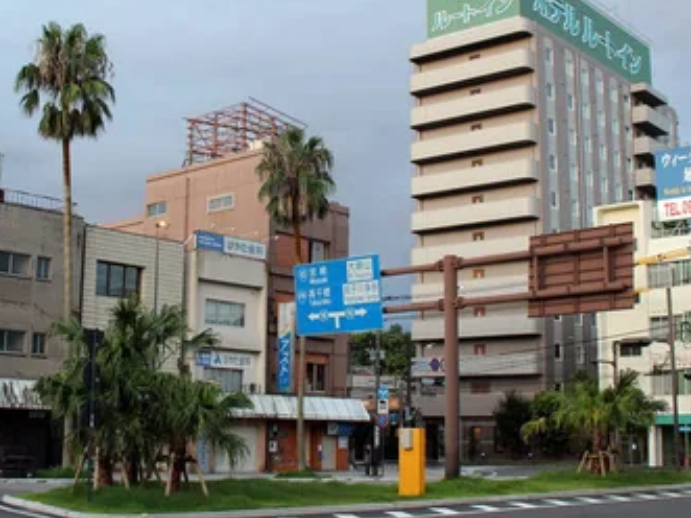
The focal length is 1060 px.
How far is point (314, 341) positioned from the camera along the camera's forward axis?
60762 mm

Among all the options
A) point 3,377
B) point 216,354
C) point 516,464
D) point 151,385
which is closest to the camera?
point 151,385

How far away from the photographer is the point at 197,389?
26088mm

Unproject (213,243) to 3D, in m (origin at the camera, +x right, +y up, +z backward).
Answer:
(-6.93, 0.82, -55.39)

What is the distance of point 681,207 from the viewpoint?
7810 centimetres

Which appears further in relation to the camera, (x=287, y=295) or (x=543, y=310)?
(x=287, y=295)

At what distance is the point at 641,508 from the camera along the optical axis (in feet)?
103

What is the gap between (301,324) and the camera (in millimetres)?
38546

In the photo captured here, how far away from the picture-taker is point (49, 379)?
26609 mm

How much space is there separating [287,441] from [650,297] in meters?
35.8

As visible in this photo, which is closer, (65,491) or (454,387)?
(65,491)

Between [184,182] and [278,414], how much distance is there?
24039 mm

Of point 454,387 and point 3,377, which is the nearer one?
point 454,387

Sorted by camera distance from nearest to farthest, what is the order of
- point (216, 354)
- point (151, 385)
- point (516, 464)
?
point (151, 385) → point (216, 354) → point (516, 464)

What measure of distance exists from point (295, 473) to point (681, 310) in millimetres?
43524

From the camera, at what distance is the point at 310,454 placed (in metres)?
58.0

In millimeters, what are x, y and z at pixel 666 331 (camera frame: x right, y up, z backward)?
(23156, -5169, -78924)

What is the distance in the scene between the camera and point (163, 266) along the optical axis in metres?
53.2

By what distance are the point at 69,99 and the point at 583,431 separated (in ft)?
80.1

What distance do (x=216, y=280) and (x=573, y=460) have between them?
36872 mm

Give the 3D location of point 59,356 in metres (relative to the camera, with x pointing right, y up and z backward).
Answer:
(-13.25, -4.51, -48.38)

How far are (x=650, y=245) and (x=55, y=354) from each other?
4911 centimetres

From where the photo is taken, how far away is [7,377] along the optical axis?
4611cm
